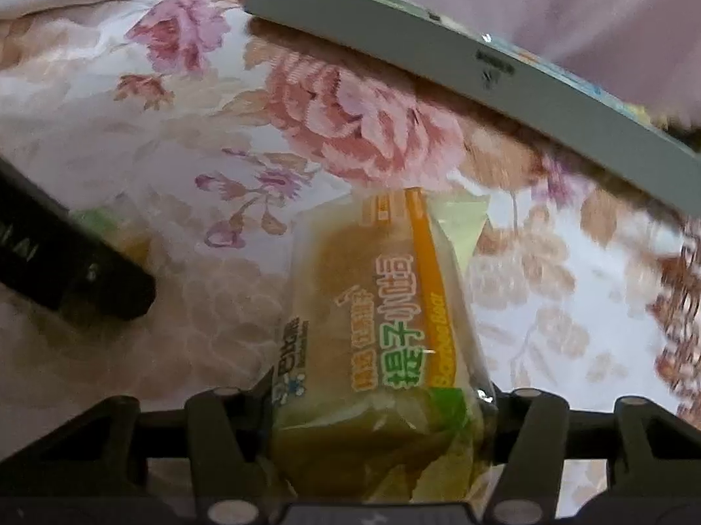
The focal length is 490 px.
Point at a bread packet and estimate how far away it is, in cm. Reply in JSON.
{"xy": [384, 399], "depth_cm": 9.2}
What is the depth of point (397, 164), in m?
0.306
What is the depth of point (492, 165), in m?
0.302
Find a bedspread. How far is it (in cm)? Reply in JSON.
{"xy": [225, 121], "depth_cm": 30.1}
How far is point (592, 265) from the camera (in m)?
0.297
